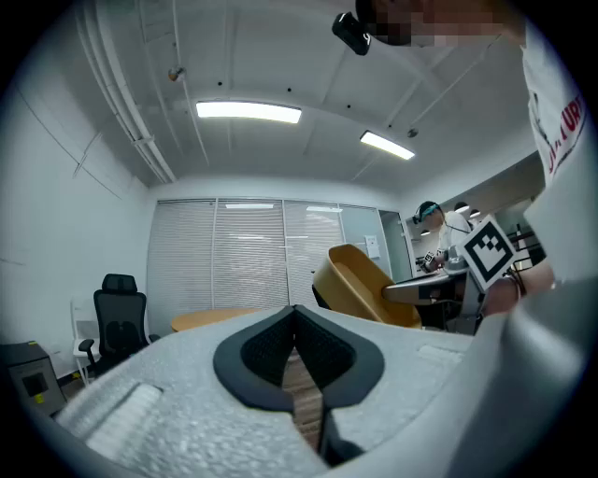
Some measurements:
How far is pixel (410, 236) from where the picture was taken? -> 334.3 cm.
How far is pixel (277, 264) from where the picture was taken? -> 208.0 cm.
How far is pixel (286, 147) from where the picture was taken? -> 265.2 cm.
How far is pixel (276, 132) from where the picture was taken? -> 227.0 cm.
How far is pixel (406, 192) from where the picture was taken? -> 330.6 cm.
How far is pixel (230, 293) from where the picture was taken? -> 177.1 cm.
